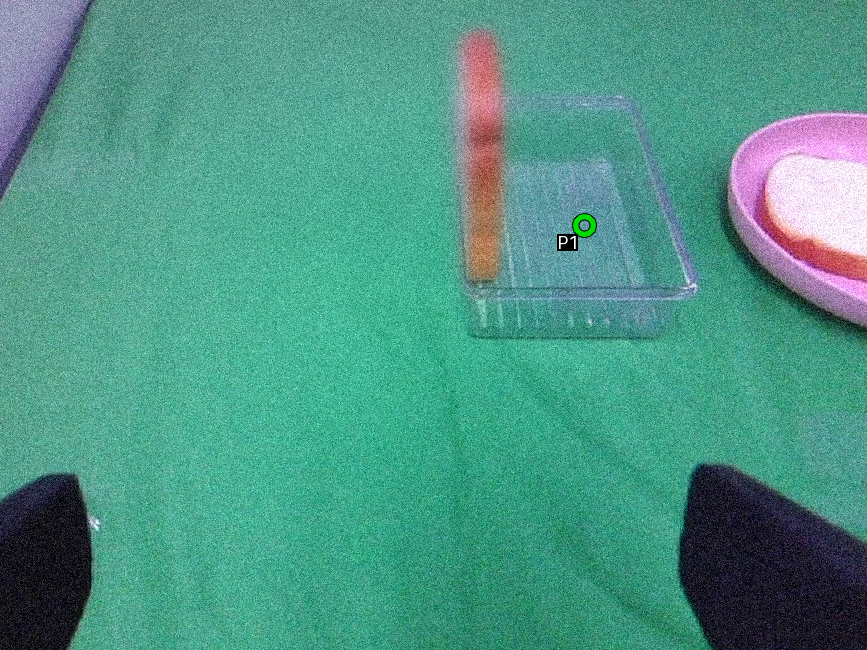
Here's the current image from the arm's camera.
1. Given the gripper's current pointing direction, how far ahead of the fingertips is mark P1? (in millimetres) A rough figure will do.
Roughly 413 mm ahead of the tips.
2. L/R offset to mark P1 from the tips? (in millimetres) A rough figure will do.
That's 148 mm to the right.
